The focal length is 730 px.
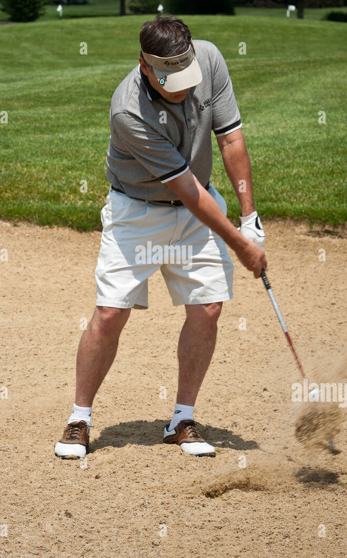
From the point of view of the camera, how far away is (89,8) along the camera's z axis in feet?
170

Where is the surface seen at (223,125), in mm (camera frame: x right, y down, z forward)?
(254, -785, 3739)

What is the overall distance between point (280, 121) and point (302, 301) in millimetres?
6332

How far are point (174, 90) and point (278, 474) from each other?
206 centimetres

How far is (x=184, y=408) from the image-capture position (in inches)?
163

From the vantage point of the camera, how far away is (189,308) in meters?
3.95

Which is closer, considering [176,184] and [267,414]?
[176,184]

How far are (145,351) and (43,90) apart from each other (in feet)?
35.0

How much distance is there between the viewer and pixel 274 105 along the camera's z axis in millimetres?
13249

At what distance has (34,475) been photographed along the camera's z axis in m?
3.81

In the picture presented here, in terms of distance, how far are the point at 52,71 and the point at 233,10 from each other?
2619cm

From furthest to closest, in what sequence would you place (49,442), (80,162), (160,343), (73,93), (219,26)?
1. (219,26)
2. (73,93)
3. (80,162)
4. (160,343)
5. (49,442)

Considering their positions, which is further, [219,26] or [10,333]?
[219,26]

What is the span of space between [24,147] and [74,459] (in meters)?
7.14

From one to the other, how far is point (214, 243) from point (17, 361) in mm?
2125

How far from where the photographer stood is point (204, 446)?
4.01 metres

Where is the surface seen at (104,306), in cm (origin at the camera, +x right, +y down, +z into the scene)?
(-36, 14, 380)

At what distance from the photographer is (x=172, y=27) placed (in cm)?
331

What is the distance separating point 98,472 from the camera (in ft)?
12.6

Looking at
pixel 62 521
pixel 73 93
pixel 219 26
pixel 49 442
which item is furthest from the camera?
pixel 219 26

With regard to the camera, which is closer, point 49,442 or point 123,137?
point 123,137

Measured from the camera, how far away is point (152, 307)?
6.31m

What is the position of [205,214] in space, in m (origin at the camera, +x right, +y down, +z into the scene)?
(0.16, -0.32, 3.59)
